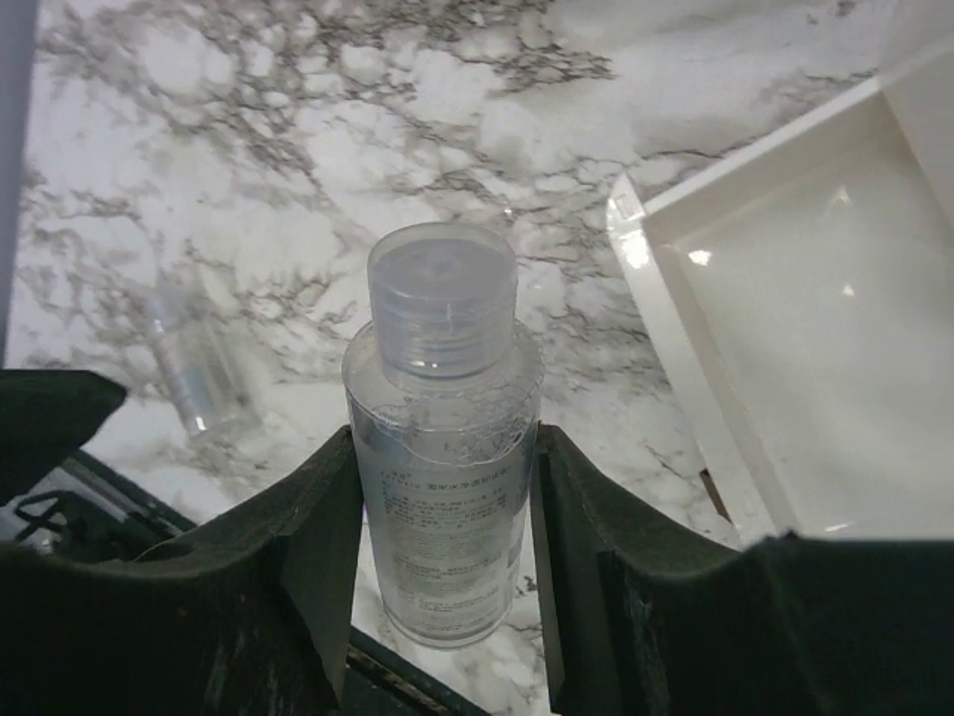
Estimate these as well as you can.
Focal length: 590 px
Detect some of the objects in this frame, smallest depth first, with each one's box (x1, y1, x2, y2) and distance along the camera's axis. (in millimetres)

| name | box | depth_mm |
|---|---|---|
| white box | [607, 0, 954, 541] | 270 |
| small clear bottle | [143, 279, 259, 443] | 414 |

